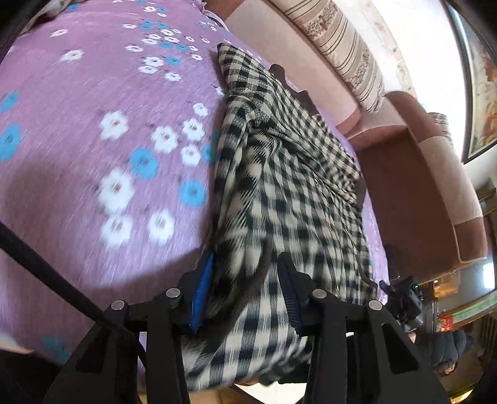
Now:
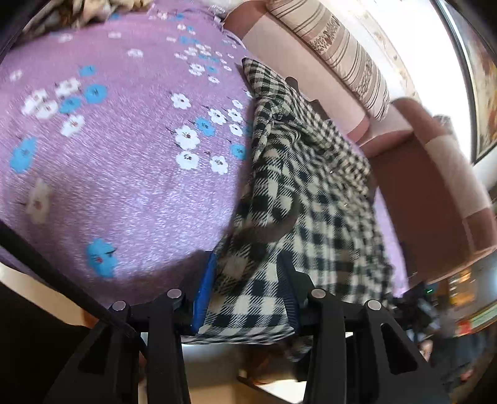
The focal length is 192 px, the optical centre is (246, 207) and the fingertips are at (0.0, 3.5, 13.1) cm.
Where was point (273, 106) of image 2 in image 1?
[249, 112]
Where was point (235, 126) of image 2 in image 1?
[191, 148]
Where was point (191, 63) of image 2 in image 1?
[146, 57]
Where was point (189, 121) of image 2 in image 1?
[122, 159]
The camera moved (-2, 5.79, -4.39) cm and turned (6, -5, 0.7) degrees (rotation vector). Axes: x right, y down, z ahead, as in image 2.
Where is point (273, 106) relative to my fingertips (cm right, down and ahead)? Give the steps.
Same point in image 1: (249, 112)
Lens distortion: too large to triangulate
Estimated depth ≈ 24.2 cm
Right of the camera ≈ 3.8 cm
Down from the camera ≈ -14.3 cm
From the fingertips = (right, down, depth) − fingertips = (3.8, -14.3, 24.2) − (0.0, 3.5, 13.1) = (3.8, -17.8, 11.1) cm
Is that point where the fingertips would close? no
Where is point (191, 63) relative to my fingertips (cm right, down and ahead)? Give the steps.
Same point in image 1: (146, 57)
Lens distortion: noticeable, but triangulation still works here
Corrected for the turn = (146, 57) rotated by (-6, 5, -0.7) degrees = (171, 93)
Parallax in y = 93 − 63 = 30 px
Pixels from centre = 93 − 207 = -114 px
Depth = (focal length × move down − pixels from centre × move ahead) / parallax = (192 × 5.79 − (-114) × (-4.39)) / 30 = (1111.68 − 500.46) / 30 = 611.22 / 30 = 20.4 cm
Right of the camera ≈ -7.8 cm
Down from the camera ≈ -20.3 cm
From the fingertips = (right, down, depth) − fingertips = (-7.8, -20.3, 20.4) − (0.0, 3.5, 13.1) = (-7.8, -23.8, 7.3) cm
Is that point where the fingertips would close? no
